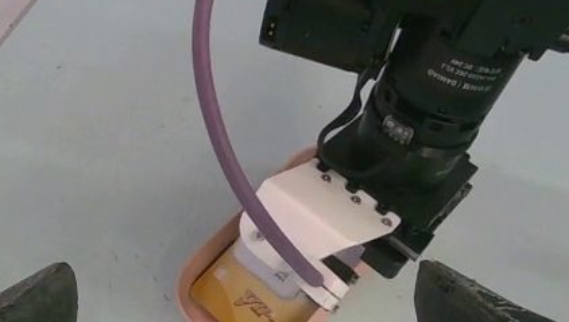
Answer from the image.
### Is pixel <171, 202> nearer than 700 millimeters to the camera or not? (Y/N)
Y.

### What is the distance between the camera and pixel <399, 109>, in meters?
0.290

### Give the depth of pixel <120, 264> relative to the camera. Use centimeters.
46.9

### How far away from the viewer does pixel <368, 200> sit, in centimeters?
31.1

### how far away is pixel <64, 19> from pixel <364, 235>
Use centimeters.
50.0

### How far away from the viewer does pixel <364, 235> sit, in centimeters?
28.7

